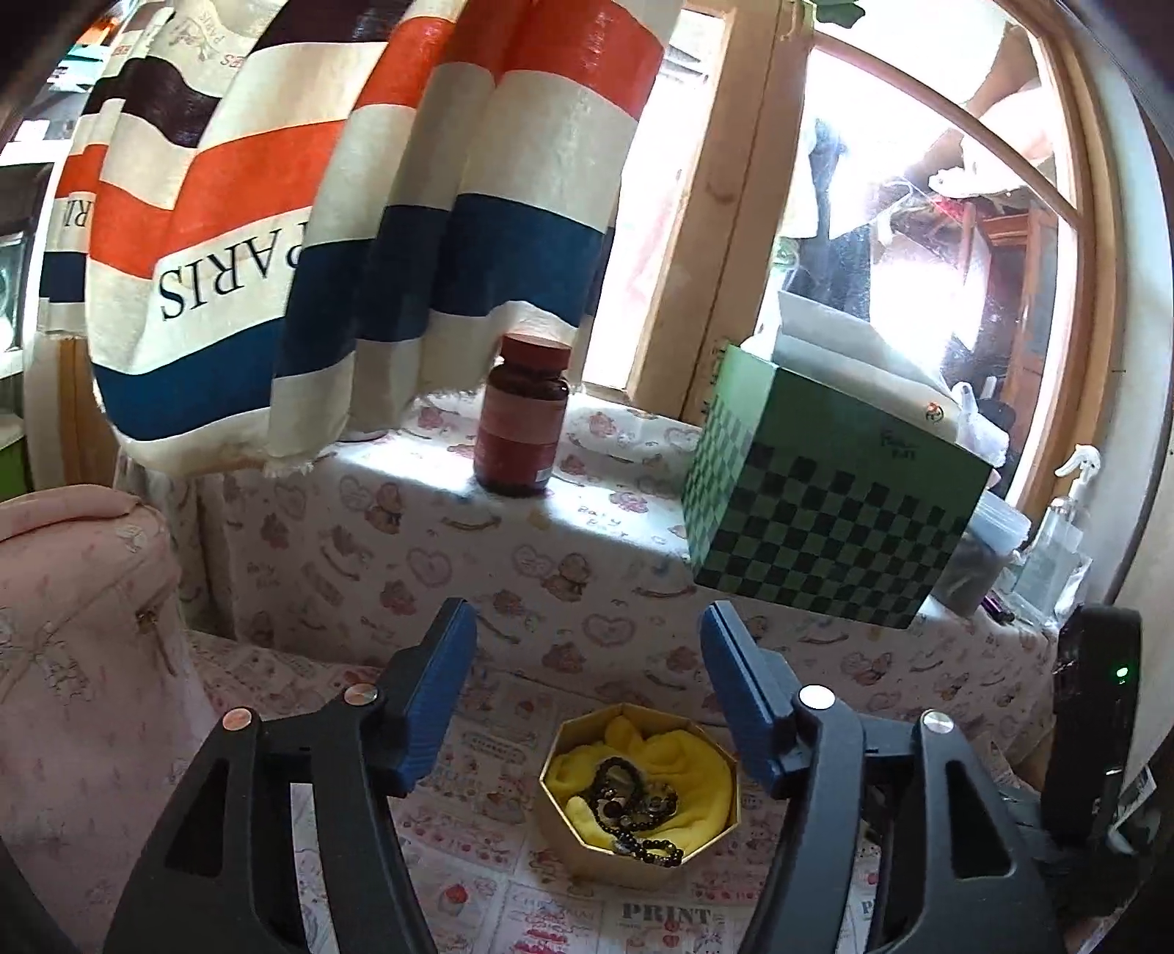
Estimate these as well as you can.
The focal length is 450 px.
Input: Hey, could you tell me where the red-brown bottle sits relative to the gripper camera? Give me x, y, z in centimetres, with the axes defined as x right, y down, z forward.
Output: -3.8, -5.1, 27.9
